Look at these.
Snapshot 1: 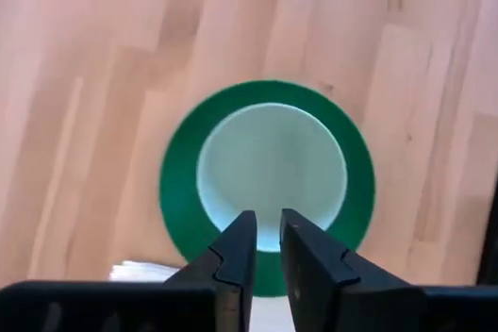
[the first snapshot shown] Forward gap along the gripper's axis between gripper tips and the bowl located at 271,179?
About 26 cm.
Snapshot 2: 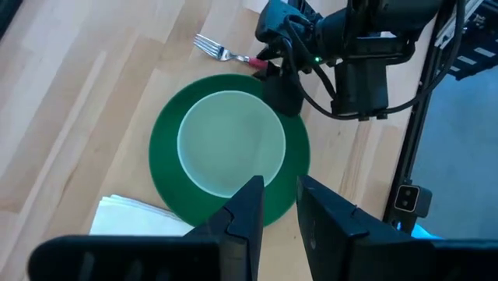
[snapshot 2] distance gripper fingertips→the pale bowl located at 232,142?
About 31 cm.
